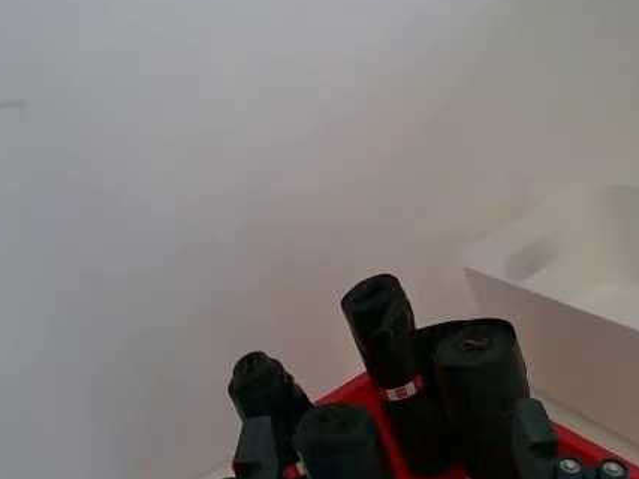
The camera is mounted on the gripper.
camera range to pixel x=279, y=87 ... 20.0 in.
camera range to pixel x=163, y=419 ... 20.3 in.
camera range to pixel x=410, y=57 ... 21.9 in.
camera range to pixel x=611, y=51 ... 26.0 in.
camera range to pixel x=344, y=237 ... 22.0 in.
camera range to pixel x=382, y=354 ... 15.7 in.
